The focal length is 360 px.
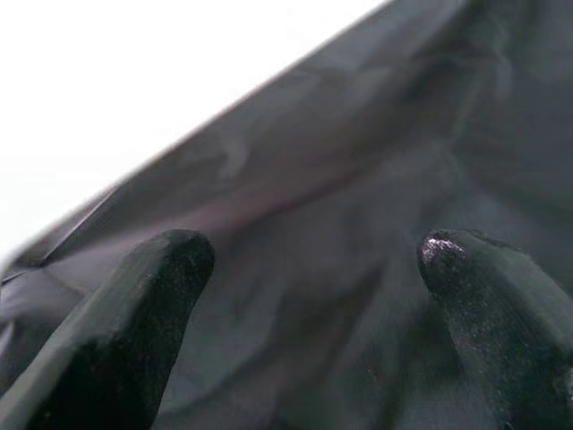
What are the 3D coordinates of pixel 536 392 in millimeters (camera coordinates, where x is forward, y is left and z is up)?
(61, -43, -31)

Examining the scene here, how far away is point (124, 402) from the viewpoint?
0.063 metres

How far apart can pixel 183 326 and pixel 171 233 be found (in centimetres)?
2.3

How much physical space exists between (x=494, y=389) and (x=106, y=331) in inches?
2.89

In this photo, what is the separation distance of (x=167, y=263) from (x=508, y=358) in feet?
0.226

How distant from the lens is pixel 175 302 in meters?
0.080

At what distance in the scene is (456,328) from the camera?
3.45 inches

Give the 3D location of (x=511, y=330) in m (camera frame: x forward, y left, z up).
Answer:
(0.066, -0.041, -0.022)

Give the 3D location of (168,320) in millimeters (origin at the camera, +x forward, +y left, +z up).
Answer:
(76, 24, -23)

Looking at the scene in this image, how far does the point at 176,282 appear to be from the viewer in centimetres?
7.9

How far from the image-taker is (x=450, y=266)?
0.088 metres

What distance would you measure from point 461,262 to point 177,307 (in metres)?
0.066

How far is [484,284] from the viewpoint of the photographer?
0.074 metres

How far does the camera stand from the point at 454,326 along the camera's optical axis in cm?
8.9

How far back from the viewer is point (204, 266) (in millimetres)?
104

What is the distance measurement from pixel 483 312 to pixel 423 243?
0.106 feet

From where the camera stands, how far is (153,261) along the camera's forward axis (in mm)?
74
